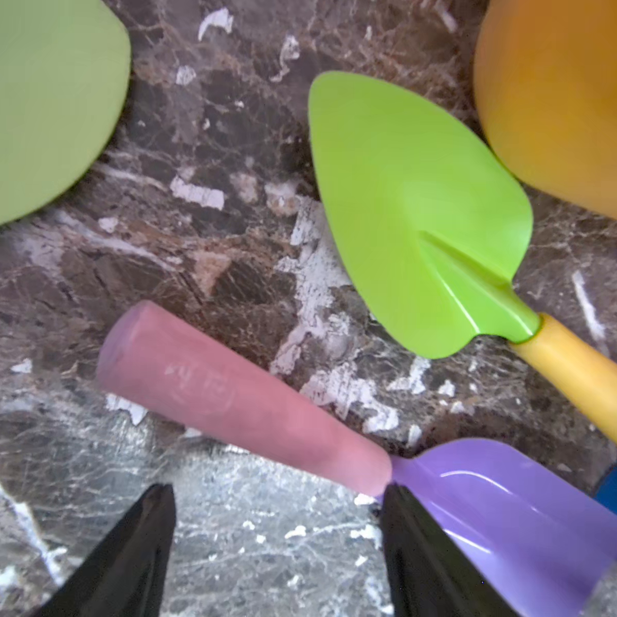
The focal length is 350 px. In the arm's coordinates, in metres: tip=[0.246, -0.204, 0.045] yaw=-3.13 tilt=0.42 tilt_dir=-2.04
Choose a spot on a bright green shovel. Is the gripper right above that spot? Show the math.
Bright green shovel: pixel (427, 206)
Going straight down, the gripper lands at: (267, 469)
Offset right in the picture ≈ 0.061 m
Offset up in the picture ≈ 0.080 m
Picture right, in the arm's axes = (cos(yaw), sin(yaw)) = (cos(-3.13), sin(-3.13)) = (-1.000, -0.012)
Picture up, in the arm's axes = (-sin(yaw), cos(yaw)) = (0.012, -1.000)
Move = offset right · picture right + offset up · picture up = 0.061 · (-1.000, -0.012) + 0.080 · (0.012, -1.000) = (-0.060, -0.081) m
Target = tip + move = (0.246, -0.204) + (-0.060, -0.081) = (0.186, -0.285) m
Distance to move = √((-0.060)² + (-0.081)²) = 0.101 m
Lined up (within 0.02 m)? 0.101 ≥ 0.02, so no
